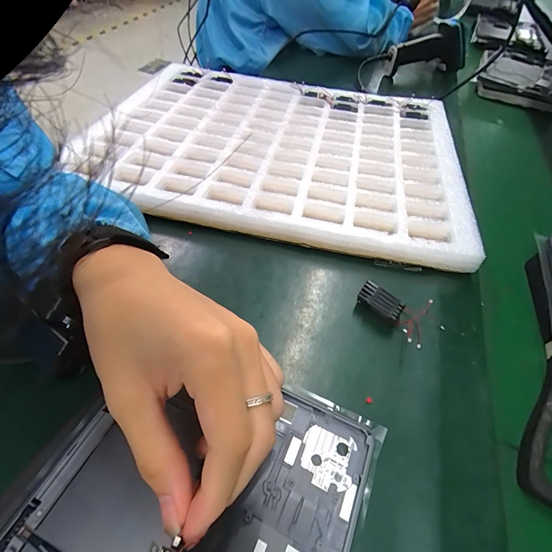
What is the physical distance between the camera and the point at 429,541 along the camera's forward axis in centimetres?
18.8

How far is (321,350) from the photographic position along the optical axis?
0.267 meters

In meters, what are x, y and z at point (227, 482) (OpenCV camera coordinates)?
(-0.021, 0.089, 0.133)

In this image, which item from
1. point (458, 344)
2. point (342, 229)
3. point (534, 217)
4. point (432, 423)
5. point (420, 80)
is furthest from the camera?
point (420, 80)

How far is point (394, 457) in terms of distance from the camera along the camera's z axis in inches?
8.44

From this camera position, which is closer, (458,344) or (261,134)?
(458,344)

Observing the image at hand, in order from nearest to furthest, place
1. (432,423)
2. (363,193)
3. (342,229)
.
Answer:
(432,423), (342,229), (363,193)

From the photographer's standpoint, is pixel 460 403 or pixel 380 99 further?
pixel 380 99

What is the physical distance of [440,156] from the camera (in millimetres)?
414

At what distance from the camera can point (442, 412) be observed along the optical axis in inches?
9.13

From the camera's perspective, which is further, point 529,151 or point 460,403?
point 529,151

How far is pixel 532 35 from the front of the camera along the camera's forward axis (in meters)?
0.839

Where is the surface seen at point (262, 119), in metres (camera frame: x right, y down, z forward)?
(-0.021, -0.239, 0.471)

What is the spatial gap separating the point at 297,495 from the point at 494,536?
0.125 m

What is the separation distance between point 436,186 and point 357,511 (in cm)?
34.4

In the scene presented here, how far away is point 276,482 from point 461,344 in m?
0.194

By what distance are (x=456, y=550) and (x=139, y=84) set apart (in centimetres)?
58.9

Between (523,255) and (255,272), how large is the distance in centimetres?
29.4

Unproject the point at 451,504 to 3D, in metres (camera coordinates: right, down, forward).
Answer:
(0.112, 0.146, 0.198)

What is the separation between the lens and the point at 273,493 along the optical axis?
0.180 meters

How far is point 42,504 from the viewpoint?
0.564ft

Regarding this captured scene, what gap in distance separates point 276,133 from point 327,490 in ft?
1.413

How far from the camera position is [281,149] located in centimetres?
42.2
